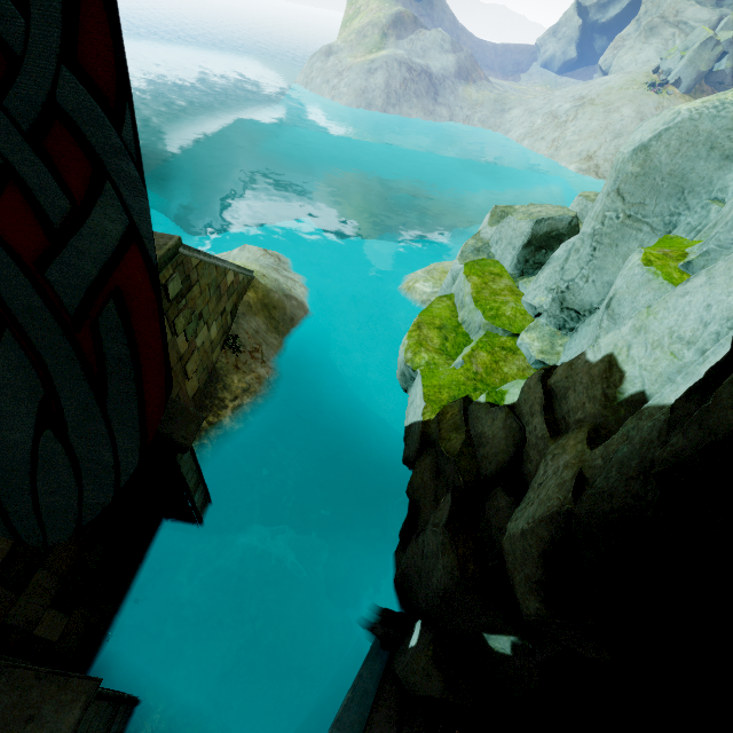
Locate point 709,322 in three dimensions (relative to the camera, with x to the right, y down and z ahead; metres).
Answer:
(2.97, -0.38, 3.17)

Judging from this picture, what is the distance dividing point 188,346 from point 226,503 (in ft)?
12.4

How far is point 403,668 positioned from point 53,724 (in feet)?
13.9

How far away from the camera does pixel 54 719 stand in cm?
368

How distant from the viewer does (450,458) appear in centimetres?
607

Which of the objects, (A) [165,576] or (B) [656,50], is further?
(B) [656,50]

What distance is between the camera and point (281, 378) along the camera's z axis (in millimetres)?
11273

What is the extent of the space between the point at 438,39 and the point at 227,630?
58.3 m

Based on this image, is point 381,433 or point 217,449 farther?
point 381,433

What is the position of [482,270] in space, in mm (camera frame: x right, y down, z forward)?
(3400, -2797, 10719)

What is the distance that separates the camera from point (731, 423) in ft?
4.99

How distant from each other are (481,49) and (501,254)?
68625 mm

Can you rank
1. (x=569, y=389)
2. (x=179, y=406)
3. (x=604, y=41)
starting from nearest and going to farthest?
(x=569, y=389), (x=179, y=406), (x=604, y=41)

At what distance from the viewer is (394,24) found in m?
42.9

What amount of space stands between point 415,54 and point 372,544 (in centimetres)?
5327

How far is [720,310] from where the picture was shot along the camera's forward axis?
309cm

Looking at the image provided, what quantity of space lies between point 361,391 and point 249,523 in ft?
16.8

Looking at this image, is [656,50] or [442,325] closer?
[442,325]

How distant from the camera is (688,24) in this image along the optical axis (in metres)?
35.9

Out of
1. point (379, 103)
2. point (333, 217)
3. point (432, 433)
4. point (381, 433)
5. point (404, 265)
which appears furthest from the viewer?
point (379, 103)

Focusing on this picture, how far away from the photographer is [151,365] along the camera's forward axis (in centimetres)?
198

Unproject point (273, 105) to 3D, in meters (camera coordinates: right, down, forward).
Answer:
(-12.00, -33.50, 47.12)

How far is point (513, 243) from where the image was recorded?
35.4 ft
